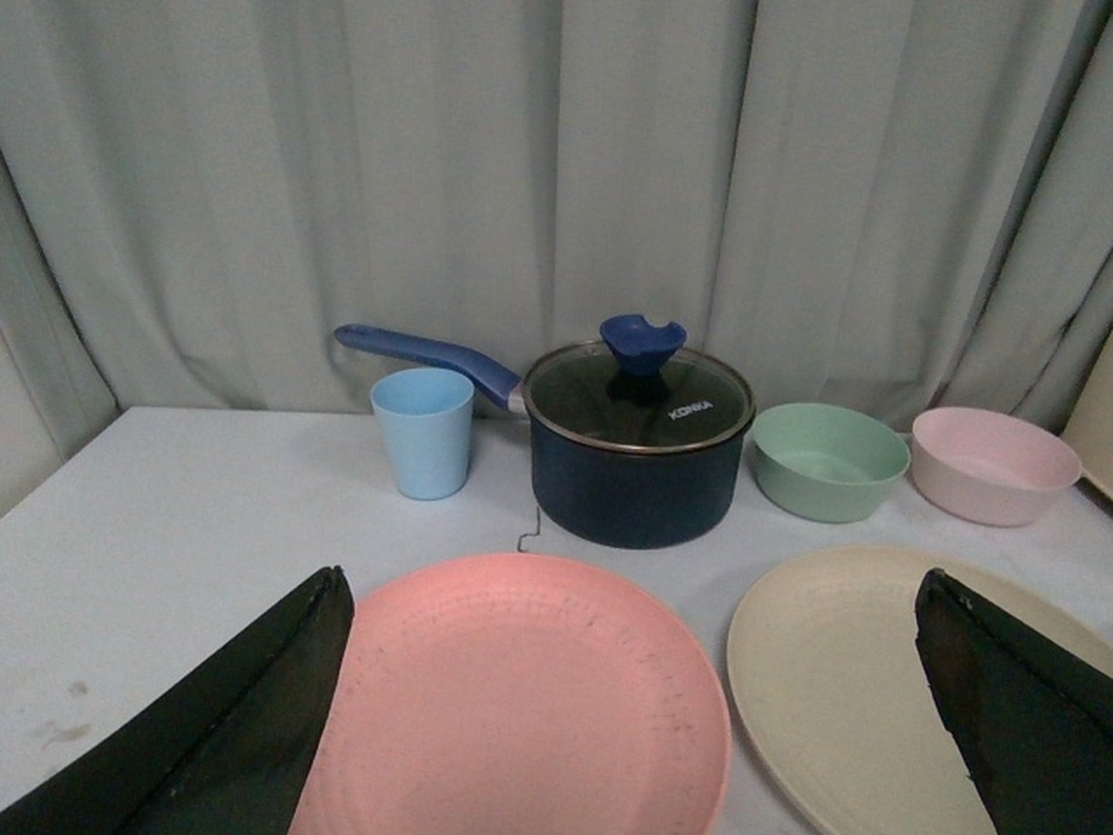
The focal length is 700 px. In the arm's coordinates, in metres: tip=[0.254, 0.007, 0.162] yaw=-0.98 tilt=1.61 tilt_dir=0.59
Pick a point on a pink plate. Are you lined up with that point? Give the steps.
Pink plate: pixel (524, 694)
Spot straight below the gripper: below the image
Error right in the image ≈ -0.017 m
Error up in the image ≈ 0.193 m
Image right, in the arm's axes = (cos(yaw), sin(yaw)) = (cos(-0.98), sin(-0.98)) = (0.557, -0.830)
Image up, in the arm's axes = (-sin(yaw), cos(yaw)) = (0.830, 0.557)
Move = error right * image right + error up * image up = -0.017 * (0.557, -0.830) + 0.193 * (0.830, 0.557) = (0.151, 0.122) m
Goal = tip + move = (0.254, 0.007) + (0.151, 0.122) = (0.405, 0.129) m
Distance to move = sqrt(0.151^2 + 0.122^2) = 0.194 m
Lined up (within 0.02 m)? 0.194 >= 0.02, so no
